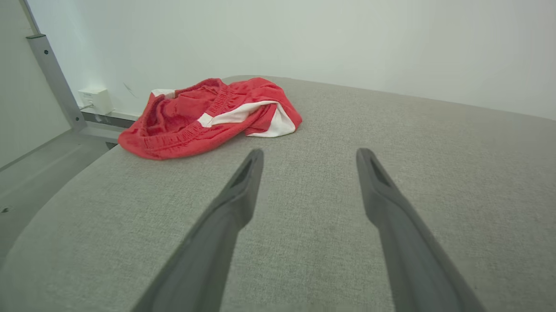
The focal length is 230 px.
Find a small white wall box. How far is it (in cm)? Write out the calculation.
Position in the image: (96, 99)
Edge pixels: (92, 87), (101, 115)
Span in the image = √((101 − 92)² + (115 − 87)²) = 29 px
Physical span ≈ 10.1 cm
Distance = focal length × physical span ÷ span in the image = 230 × 10.1 ÷ 29 = 80.1 cm
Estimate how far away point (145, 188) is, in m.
0.24
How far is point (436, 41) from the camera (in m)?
0.58
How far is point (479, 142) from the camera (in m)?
0.33
